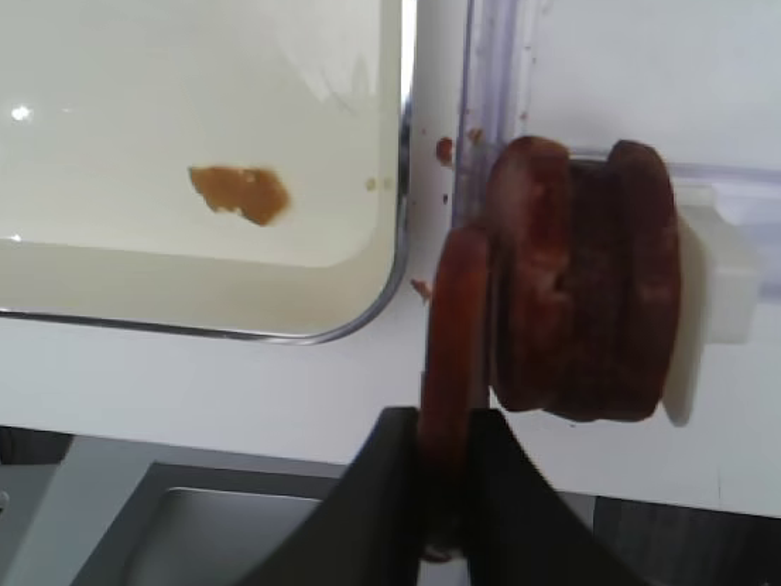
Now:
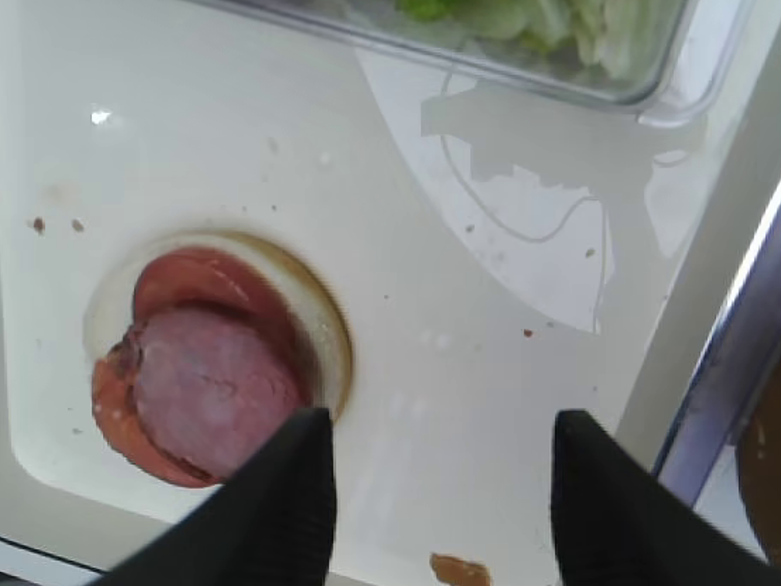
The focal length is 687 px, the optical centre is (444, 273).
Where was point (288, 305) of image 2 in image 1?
out of view
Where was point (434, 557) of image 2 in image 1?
[195, 171]
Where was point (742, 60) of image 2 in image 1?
out of view
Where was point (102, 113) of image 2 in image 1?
out of view
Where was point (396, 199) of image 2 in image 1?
out of view
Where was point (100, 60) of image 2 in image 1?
out of view
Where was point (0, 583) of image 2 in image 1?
out of view
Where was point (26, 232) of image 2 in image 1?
out of view
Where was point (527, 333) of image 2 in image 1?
out of view
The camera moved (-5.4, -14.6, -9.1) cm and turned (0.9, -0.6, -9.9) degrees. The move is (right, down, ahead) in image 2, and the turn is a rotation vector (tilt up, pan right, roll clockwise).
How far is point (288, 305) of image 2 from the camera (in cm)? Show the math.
Match in image 1: out of view, so can't triangulate
Estimated depth ≈ 22.3 cm
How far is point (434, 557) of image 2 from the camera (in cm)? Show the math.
Match in image 1: (195, 171)
Lens distortion: small
Corrected for the turn = (195, 171) rotated by (-0.9, 0.6, 9.9) degrees = (224, 142)
Parallax in y = 142 − 557 = -415 px
Pixels from centre = 142 − 273 = -131 px
Depth = (focal length × move down − pixels from centre × move ahead) ÷ parallax = (687 × (-14.6) − (-131) × (-9.1)) ÷ (-415) = (-10030.2 − 1192.1) ÷ (-415) = -11222.3 ÷ (-415) = 27.0 cm
